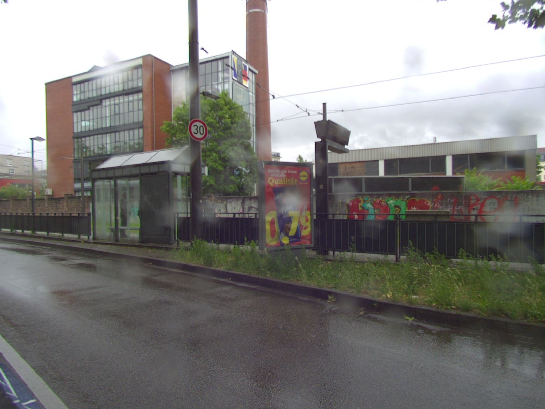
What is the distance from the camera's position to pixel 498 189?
16.2 metres

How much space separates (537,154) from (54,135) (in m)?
51.4

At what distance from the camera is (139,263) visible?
932 centimetres

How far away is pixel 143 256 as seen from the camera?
9348 millimetres

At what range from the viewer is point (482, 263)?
237 inches

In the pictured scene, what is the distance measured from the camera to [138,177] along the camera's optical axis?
45.0 feet

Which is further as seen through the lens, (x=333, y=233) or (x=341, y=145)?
(x=341, y=145)

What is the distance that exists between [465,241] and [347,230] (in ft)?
7.60

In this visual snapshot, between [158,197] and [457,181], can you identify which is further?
[457,181]

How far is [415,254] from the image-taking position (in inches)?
273

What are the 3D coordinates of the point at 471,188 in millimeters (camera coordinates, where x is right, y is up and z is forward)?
(9710, 739, 16642)

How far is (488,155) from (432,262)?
20963mm

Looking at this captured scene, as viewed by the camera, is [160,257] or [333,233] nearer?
[333,233]

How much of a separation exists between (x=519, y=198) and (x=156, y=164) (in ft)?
50.6

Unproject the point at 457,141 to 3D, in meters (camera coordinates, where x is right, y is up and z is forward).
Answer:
(11.43, 3.77, 21.03)

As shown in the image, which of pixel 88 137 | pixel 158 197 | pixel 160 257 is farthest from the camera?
pixel 88 137

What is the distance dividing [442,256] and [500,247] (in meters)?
0.98

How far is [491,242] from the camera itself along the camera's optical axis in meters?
6.39

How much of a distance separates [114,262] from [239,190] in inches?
962

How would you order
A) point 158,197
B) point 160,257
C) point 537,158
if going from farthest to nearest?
point 537,158
point 158,197
point 160,257

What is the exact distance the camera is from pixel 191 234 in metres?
10.1

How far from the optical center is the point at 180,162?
1077cm

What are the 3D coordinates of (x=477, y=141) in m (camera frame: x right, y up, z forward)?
(12.36, 3.71, 20.54)
